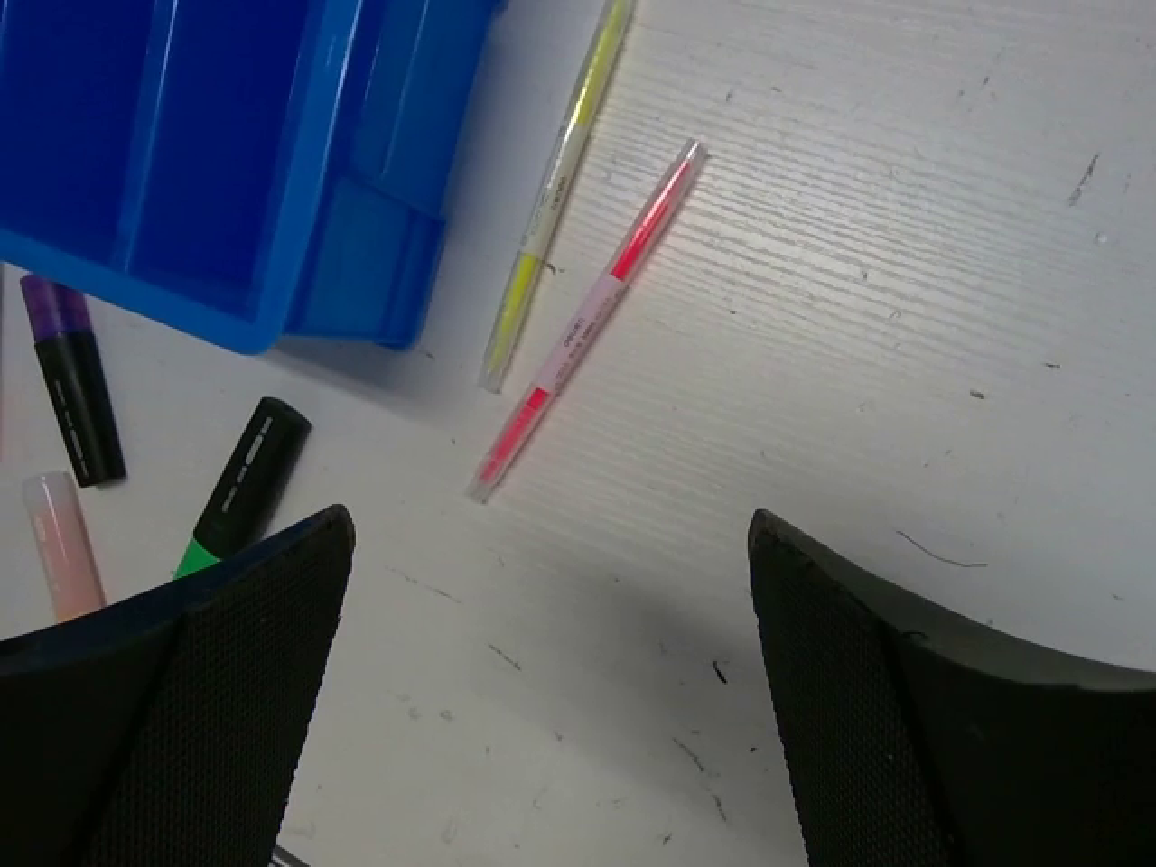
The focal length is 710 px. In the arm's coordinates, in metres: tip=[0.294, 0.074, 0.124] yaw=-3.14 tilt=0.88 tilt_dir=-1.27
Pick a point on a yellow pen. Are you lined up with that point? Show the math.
Yellow pen: pixel (503, 333)
Where the gripper would land if lowered straight down: (665, 472)
Offset right in the picture ≈ -0.062 m
Offset up in the picture ≈ 0.051 m
Picture right, in the arm's axes = (cos(yaw), sin(yaw)) = (cos(-3.14), sin(-3.14)) = (-1.000, -0.002)
Picture up, in the arm's axes = (-sin(yaw), cos(yaw)) = (0.002, -1.000)
Move = offset right × picture right + offset up × picture up = -0.062 × (-1.000, -0.002) + 0.051 × (0.002, -1.000) = (0.062, -0.051) m
Goal = tip + move = (0.294, 0.074) + (0.062, -0.051) = (0.356, 0.023) m
Length of the move = √(0.062² + (-0.051)²) = 0.080 m
Lined up (within 0.02 m)? 0.080 ≥ 0.02, so no
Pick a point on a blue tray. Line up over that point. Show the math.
Blue tray: pixel (226, 167)
Where the gripper would land if lowered straight down: (665, 472)
Offset right in the picture ≈ -0.167 m
Offset up in the picture ≈ 0.115 m
Picture right, in the arm's axes = (cos(yaw), sin(yaw)) = (cos(-3.14), sin(-3.14)) = (-1.000, -0.002)
Picture up, in the arm's axes = (-sin(yaw), cos(yaw)) = (0.002, -1.000)
Move = offset right × picture right + offset up × picture up = -0.167 × (-1.000, -0.002) + 0.115 × (0.002, -1.000) = (0.167, -0.115) m
Goal = tip + move = (0.294, 0.074) + (0.167, -0.115) = (0.461, -0.041) m
Length of the move = √(0.167² + (-0.115)²) = 0.203 m
Lined up to begin with (within 0.02 m)? 0.203 ≥ 0.02, so no
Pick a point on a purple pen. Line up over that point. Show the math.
Purple pen: pixel (58, 315)
Where the gripper would land if lowered straight down: (665, 472)
Offset right in the picture ≈ -0.292 m
Offset up in the picture ≈ 0.065 m
Picture right, in the arm's axes = (cos(yaw), sin(yaw)) = (cos(-3.14), sin(-3.14)) = (-1.000, -0.002)
Picture up, in the arm's axes = (-sin(yaw), cos(yaw)) = (0.002, -1.000)
Move = offset right × picture right + offset up × picture up = -0.292 × (-1.000, -0.002) + 0.065 × (0.002, -1.000) = (0.292, -0.064) m
Goal = tip + move = (0.294, 0.074) + (0.292, -0.064) = (0.586, 0.010) m
Length of the move = √(0.292² + (-0.064)²) = 0.299 m
Lined up to begin with (within 0.02 m)? 0.299 ≥ 0.02, so no
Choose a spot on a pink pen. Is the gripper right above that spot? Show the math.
Pink pen: pixel (643, 235)
Where the gripper would land if lowered straight down: (665, 472)
Offset right in the picture ≈ -0.007 m
Offset up in the picture ≈ 0.083 m
Picture right, in the arm's axes = (cos(yaw), sin(yaw)) = (cos(-3.14), sin(-3.14)) = (-1.000, -0.002)
Picture up, in the arm's axes = (-sin(yaw), cos(yaw)) = (0.002, -1.000)
Move = offset right × picture right + offset up × picture up = -0.007 × (-1.000, -0.002) + 0.083 × (0.002, -1.000) = (0.007, -0.083) m
Goal = tip + move = (0.294, 0.074) + (0.007, -0.083) = (0.301, -0.009) m
Length of the move = √(0.007² + (-0.083)²) = 0.083 m
Lined up (within 0.02 m)? 0.083 ≥ 0.02, so no
